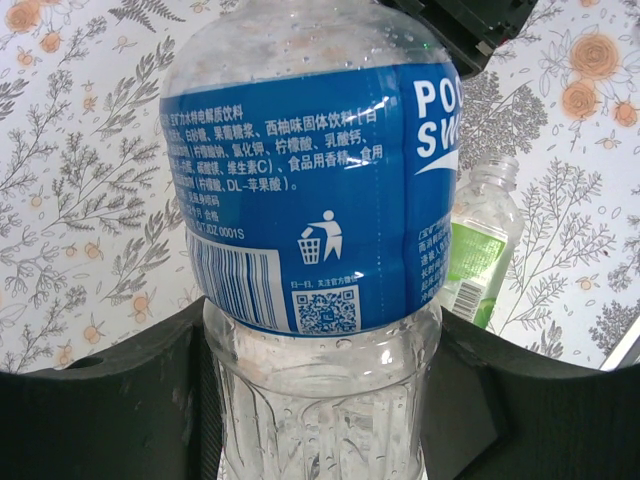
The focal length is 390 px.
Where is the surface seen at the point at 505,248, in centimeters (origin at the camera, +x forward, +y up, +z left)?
(26.0, -0.5, -12.6)

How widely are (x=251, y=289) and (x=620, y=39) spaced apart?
0.414m

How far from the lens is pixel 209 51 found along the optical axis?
0.225ft

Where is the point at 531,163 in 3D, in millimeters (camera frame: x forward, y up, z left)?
(320, 64, -177)

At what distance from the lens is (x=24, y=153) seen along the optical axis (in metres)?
0.340

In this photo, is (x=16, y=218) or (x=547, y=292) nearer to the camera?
(x=547, y=292)

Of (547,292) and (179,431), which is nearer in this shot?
(179,431)

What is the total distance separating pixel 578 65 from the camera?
0.328m

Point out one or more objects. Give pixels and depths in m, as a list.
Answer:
- blue-labelled bottle (310,191): 0.061 m

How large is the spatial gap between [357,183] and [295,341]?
0.034 m

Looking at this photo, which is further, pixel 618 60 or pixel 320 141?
pixel 618 60

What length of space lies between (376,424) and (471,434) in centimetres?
2.1

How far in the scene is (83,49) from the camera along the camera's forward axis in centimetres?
34.9

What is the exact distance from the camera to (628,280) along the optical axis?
0.307 m

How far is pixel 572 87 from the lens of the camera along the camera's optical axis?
32.6 cm

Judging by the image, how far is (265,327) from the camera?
7.3 centimetres

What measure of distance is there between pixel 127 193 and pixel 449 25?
0.275 metres

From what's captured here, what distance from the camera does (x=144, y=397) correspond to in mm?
70
